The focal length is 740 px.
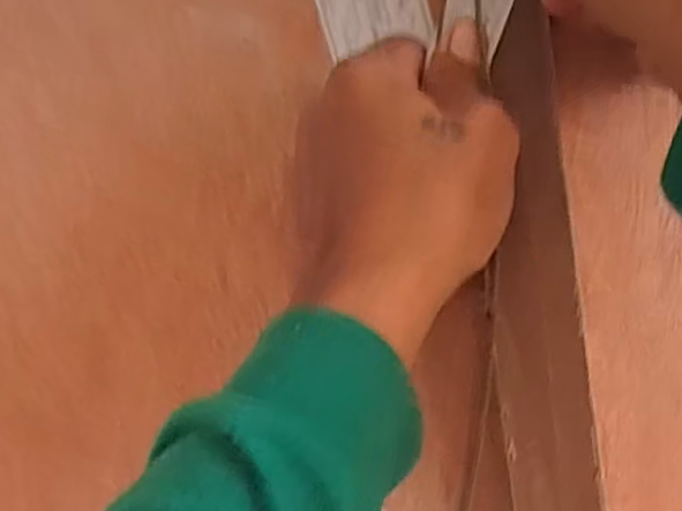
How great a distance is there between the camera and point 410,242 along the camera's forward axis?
258 mm

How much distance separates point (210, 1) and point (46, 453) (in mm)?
236

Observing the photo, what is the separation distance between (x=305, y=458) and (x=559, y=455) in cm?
14.9

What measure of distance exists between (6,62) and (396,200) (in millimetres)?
253

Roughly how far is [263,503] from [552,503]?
0.164 metres

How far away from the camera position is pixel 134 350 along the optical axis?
0.405m

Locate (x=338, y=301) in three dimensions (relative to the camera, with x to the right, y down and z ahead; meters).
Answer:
(0.001, 0.015, 0.238)

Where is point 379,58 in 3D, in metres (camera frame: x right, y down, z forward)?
(0.019, -0.075, 0.307)

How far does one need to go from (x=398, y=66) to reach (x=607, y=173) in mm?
107

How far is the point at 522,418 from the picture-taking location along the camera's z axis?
1.033 feet

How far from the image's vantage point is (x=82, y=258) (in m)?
0.417

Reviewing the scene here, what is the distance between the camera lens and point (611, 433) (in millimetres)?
321

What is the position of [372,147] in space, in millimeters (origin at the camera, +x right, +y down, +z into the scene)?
(14, -37, 277)

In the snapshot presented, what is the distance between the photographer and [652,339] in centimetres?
31.9

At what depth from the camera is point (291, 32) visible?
383 millimetres

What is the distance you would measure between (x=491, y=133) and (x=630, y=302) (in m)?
0.110

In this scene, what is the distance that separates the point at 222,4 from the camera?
0.396m

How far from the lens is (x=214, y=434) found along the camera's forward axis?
0.697 ft
